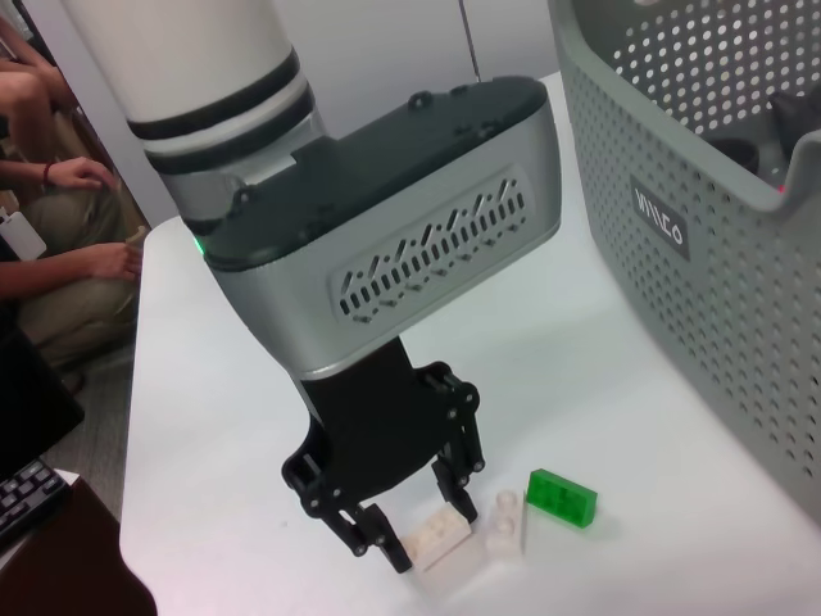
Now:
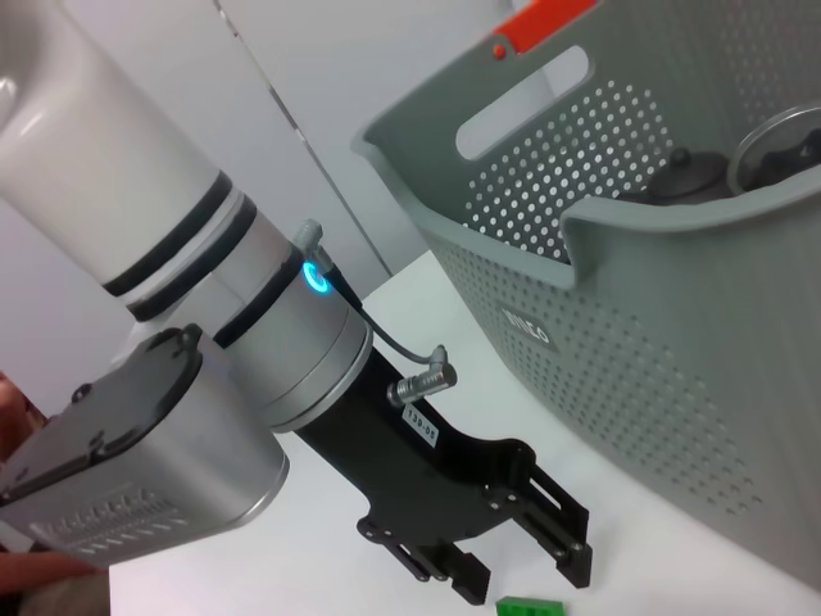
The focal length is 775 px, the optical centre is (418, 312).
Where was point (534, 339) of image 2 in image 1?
[662, 234]
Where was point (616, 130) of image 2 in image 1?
[803, 18]
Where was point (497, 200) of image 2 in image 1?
[648, 58]
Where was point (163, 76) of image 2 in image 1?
out of view
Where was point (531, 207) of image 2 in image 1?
[680, 76]
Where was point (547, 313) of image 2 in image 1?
[699, 217]
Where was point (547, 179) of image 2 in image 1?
[708, 50]
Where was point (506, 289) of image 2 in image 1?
[656, 174]
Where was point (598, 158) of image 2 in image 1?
[771, 44]
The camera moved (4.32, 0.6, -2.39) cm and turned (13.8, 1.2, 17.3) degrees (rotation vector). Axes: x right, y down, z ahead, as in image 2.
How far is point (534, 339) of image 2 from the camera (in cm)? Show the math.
Same point in image 1: (662, 234)
Lens distortion: small
With the camera's turn undone = (662, 234) rotated by (-13.8, -1.2, -17.3) degrees = (637, 352)
Parallax in x = 637 − 534 = 103 px
Pixels from centre = 637 − 418 = 219 px
Depth = (focal length × move right − pixels from centre × move ahead) / parallax = (775 × 4.32 − 219 × (-2.39)) / 103 = (3348 − (-523.41)) / 103 = 3871.41 / 103 = 37.6 cm
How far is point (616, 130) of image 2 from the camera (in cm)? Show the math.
Same point in image 1: (803, 18)
Lens distortion: small
With the camera's turn undone = (803, 18) rotated by (-13.8, -1.2, -17.3) degrees = (687, 128)
Parallax in x = 687 − 616 = 71 px
Pixels from centre = 687 − 418 = 269 px
Depth = (focal length × move right − pixels from centre × move ahead) / parallax = (775 × 4.32 − 269 × (-2.39)) / 71 = (3348 − (-642.91)) / 71 = 3990.91 / 71 = 56.2 cm
